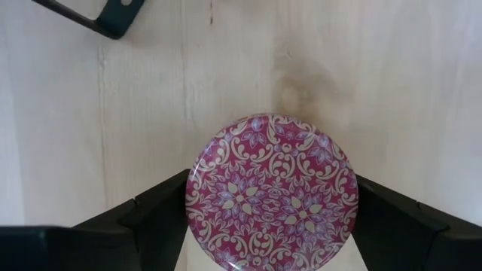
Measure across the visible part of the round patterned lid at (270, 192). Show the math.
Physical size ≈ 5.8 cm
Edges: (186, 192), (357, 192)
Size in the image = 357 - 186 = 171 px
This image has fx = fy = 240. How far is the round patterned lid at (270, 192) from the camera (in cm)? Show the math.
Depth = focal length * physical size / size in the image = 240 * 5.8 / 171 = 8.1 cm
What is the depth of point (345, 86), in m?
0.133
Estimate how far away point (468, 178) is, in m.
0.143
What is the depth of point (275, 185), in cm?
8.2
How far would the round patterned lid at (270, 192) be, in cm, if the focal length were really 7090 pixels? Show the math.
Depth = focal length * physical size / size in the image = 7090 * 5.8 / 171 = 240.5 cm
